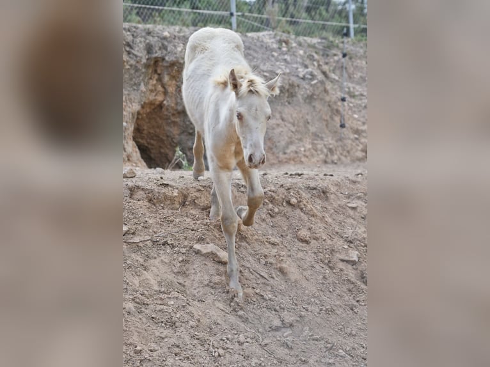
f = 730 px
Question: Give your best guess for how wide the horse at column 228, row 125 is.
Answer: I'd say 32 cm.

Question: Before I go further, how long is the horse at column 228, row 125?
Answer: around 115 cm

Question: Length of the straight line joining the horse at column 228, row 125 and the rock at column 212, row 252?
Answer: About 61 cm apart.

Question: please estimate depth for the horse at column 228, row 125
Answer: It's roughly 301 cm from the lens.

